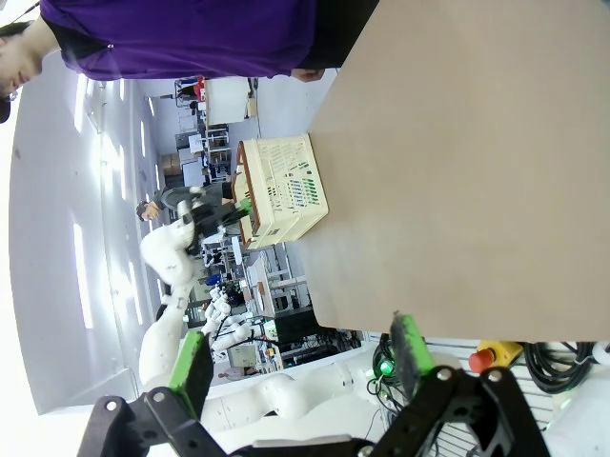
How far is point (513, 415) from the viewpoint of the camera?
2.94 inches

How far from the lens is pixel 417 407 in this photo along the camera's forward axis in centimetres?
8.7

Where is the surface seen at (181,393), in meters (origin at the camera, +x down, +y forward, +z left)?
(0.055, 0.108, 0.041)

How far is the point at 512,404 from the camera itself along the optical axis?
0.08 m

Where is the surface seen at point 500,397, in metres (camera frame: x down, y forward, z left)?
(0.048, 0.083, -0.061)

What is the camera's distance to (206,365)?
0.14 metres

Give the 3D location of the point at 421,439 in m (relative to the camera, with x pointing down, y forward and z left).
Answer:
(0.052, 0.074, -0.032)

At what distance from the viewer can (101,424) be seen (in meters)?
0.08

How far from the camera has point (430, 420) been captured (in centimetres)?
8.0

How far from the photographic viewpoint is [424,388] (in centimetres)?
9.3

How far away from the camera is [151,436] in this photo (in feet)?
0.30

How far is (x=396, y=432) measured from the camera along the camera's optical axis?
0.259ft
